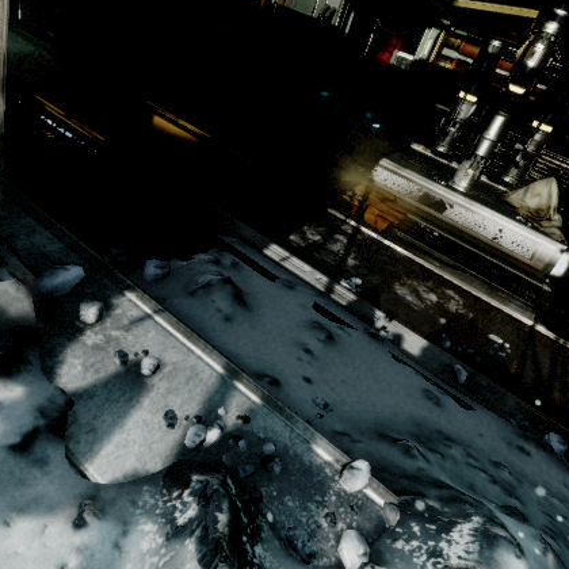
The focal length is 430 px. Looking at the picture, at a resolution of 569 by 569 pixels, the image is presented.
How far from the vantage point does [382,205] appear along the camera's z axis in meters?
5.80

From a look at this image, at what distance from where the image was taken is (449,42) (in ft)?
24.7

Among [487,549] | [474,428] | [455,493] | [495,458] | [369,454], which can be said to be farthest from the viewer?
[474,428]

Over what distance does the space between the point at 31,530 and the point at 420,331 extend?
313 centimetres

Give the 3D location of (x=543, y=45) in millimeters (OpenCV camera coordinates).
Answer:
(3287, -3024, 5518)

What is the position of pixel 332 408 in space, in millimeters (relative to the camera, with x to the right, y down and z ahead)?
(273, 702, 2447)

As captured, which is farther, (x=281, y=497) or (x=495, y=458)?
(x=495, y=458)

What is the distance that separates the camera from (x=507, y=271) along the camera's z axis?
559cm

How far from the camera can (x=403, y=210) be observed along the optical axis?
19.6 feet

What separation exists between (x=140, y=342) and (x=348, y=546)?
1175 mm

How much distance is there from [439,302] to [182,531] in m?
3.58

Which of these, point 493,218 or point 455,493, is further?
point 493,218

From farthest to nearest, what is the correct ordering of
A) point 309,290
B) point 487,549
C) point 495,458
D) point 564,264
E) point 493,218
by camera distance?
point 493,218 > point 564,264 > point 309,290 > point 495,458 > point 487,549

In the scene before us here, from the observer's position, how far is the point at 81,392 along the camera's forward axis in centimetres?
164

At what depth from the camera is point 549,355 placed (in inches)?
159

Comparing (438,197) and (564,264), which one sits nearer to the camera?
(564,264)

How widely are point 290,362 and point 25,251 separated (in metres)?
1.58

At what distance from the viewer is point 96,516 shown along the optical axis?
1229mm

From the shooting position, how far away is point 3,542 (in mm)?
1115

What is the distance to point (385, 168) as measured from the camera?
22.0ft

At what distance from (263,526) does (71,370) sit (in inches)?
37.1

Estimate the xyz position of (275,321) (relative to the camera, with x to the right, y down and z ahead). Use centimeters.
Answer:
(-6, 26, 305)

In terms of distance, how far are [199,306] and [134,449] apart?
1381 mm
